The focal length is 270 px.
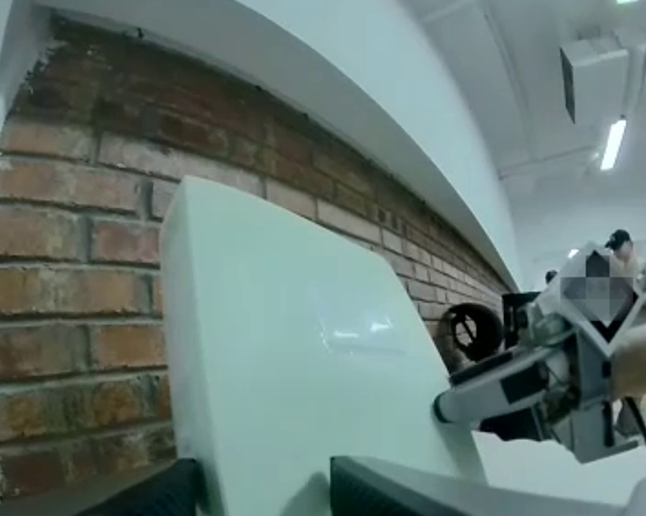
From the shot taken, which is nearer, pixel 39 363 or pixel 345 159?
pixel 39 363

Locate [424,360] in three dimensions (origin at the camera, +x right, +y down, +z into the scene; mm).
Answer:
(69, 64, 174)

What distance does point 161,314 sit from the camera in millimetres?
262

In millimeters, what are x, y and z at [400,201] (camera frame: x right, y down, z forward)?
(230, -170, 849)

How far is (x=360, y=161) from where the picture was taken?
0.706 m

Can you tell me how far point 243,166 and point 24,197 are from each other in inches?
11.55

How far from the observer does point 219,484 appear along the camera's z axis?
2.50 inches

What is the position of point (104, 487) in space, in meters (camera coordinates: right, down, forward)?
(-0.054, 0.057, 0.040)

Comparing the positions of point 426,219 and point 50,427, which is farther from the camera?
point 426,219

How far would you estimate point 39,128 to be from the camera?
201mm

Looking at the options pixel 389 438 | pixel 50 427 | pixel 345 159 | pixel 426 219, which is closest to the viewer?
pixel 389 438

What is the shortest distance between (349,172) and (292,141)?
17.4cm

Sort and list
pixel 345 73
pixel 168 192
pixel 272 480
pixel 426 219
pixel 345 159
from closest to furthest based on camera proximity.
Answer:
1. pixel 272 480
2. pixel 168 192
3. pixel 345 73
4. pixel 345 159
5. pixel 426 219

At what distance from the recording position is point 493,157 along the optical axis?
2992 millimetres

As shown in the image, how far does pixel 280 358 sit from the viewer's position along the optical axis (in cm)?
10.3

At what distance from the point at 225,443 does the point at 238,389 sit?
20 mm

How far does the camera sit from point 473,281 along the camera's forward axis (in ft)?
4.873

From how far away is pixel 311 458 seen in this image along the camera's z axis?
0.088 metres

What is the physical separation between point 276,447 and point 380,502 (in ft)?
0.139

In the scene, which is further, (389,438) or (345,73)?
(345,73)

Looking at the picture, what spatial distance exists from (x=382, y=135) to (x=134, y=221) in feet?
1.638

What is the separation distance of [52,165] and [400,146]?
2.034 feet

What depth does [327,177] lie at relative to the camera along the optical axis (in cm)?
57.8
